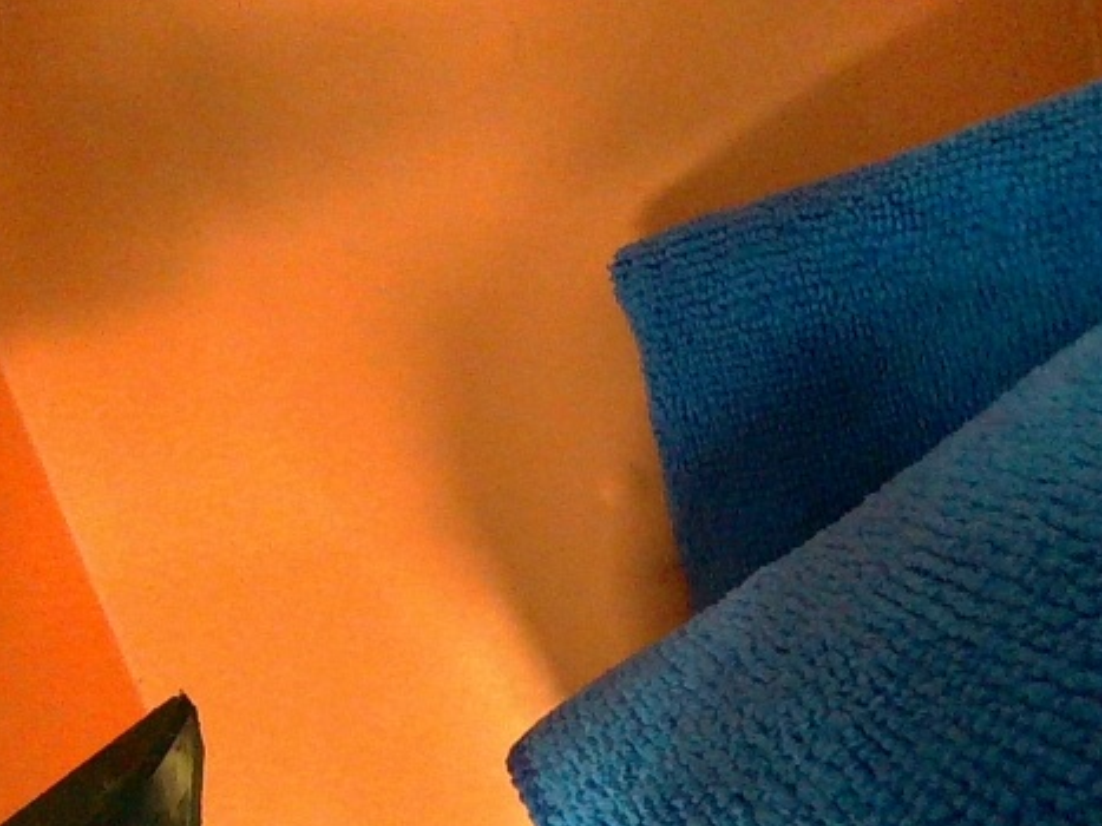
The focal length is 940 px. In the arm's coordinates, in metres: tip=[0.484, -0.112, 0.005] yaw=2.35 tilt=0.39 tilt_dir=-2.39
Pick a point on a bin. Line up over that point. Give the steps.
Bin: at (338, 414)
Where the gripper would land: (534, 567)
Offset right in the picture ≈ -0.040 m
Offset up in the picture ≈ 0.031 m
Picture right, in the arm's axes = (cos(yaw), sin(yaw)) = (cos(2.35), sin(2.35)) = (-0.703, 0.711)
Picture up, in the arm's axes = (-sin(yaw), cos(yaw)) = (-0.711, -0.703)
Move = offset right × picture right + offset up × picture up = -0.040 × (-0.703, 0.711) + 0.031 × (-0.711, -0.703) = (0.006, -0.050) m
Goal = tip + move = (0.484, -0.112) + (0.006, -0.050) = (0.490, -0.162) m
Distance to move = √(0.006² + (-0.050)²) = 0.050 m
Lined up before moving (within 0.02 m)? 0.050 ≥ 0.02, so no
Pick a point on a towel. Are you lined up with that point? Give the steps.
Towel: at (971, 650)
Where the gripper would land: (534, 567)
Offset right in the picture ≈ 0.036 m
Offset up in the picture ≈ 0.012 m (measured parallel to the ground, though from here the point appears below the landing spot)
Picture right, in the arm's axes = (cos(yaw), sin(yaw)) = (cos(2.35), sin(2.35)) = (-0.703, 0.711)
Picture up, in the arm's axes = (-sin(yaw), cos(yaw)) = (-0.711, -0.703)
Move = offset right × picture right + offset up × picture up = 0.036 × (-0.703, 0.711) + 0.012 × (-0.711, -0.703) = (-0.034, 0.017) m
Goal = tip + move = (0.484, -0.112) + (-0.034, 0.017) = (0.450, -0.095) m
Distance to move = √((-0.034)² + 0.017²) = 0.038 m
Lined up (within 0.02 m)? 0.038 ≥ 0.02, so no
